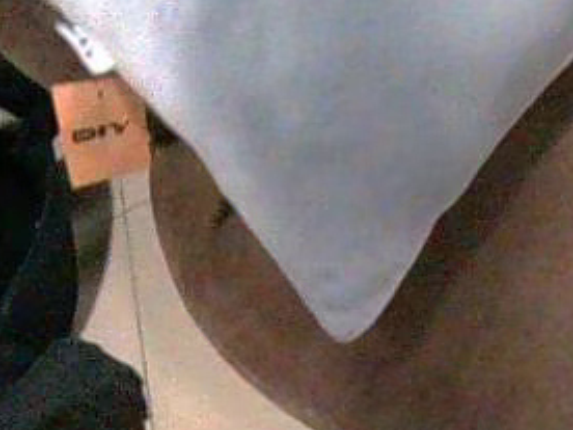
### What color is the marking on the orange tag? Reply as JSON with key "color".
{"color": "black"}

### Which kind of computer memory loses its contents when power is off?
RAM

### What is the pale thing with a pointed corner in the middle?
a piece of white-grey cloth

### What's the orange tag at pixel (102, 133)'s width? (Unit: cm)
4.4 centimetres.

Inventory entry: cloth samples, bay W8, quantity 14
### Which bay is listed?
W8

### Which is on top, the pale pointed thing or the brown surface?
the pale pointed thing

